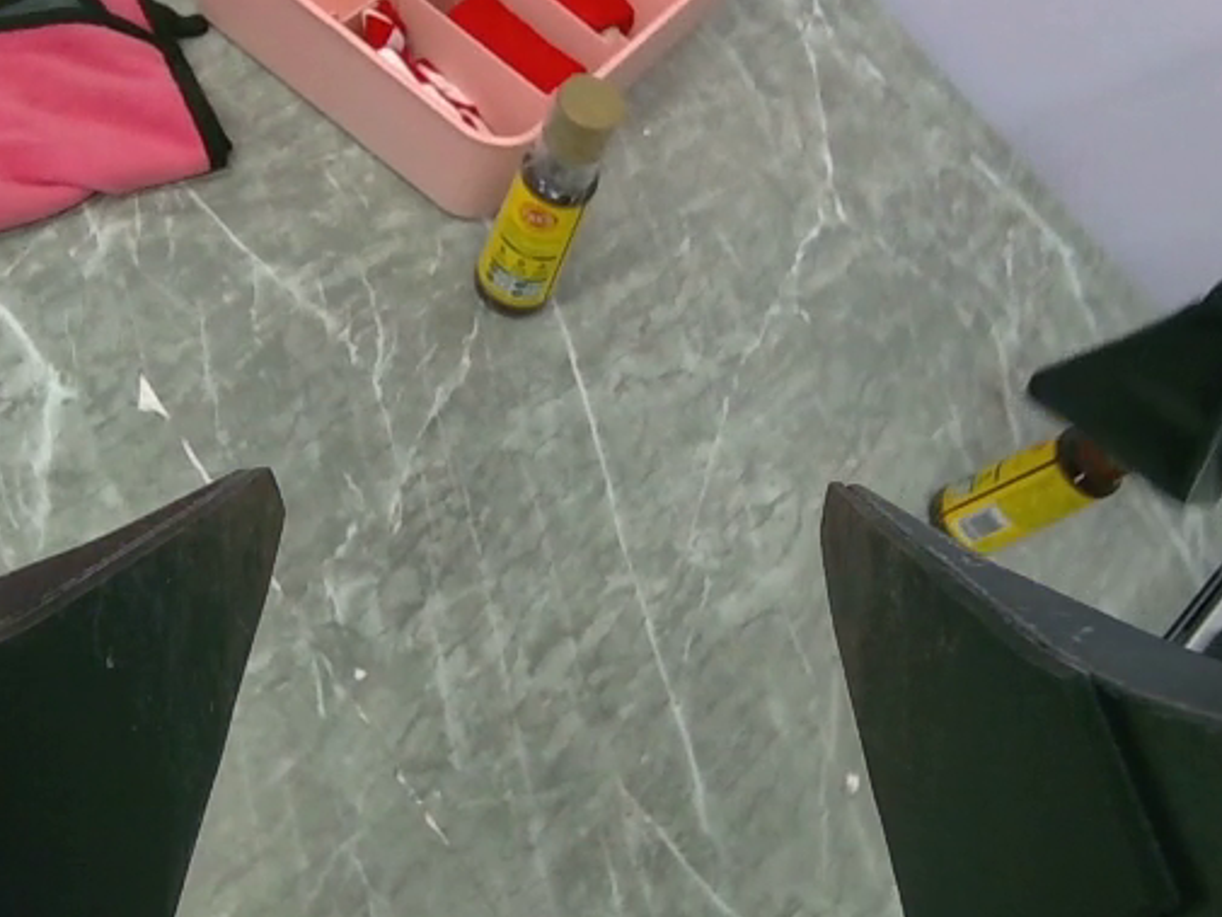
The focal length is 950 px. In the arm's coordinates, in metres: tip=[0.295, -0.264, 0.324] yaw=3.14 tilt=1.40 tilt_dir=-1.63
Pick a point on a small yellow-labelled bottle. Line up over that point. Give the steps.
Small yellow-labelled bottle: pixel (533, 231)
Going straight down, the gripper lands at: (361, 756)
Offset right in the image ≈ 0.044 m
Offset up in the image ≈ 0.224 m
Image right, in the arm's axes = (cos(yaw), sin(yaw)) = (cos(3.14), sin(3.14)) = (-1.000, 0.002)
Image up, in the arm's axes = (-sin(yaw), cos(yaw)) = (-0.002, -1.000)
Move = offset right * image right + offset up * image up = 0.044 * (-1.000, 0.002) + 0.224 * (-0.002, -1.000) = (-0.044, -0.224) m
Goal = tip + move = (0.295, -0.264) + (-0.044, -0.224) = (0.251, -0.488) m
Distance to move = sqrt((-0.044)^2 + (-0.224)^2) = 0.228 m
Lined up already (within 0.02 m)? 0.228 >= 0.02, so no
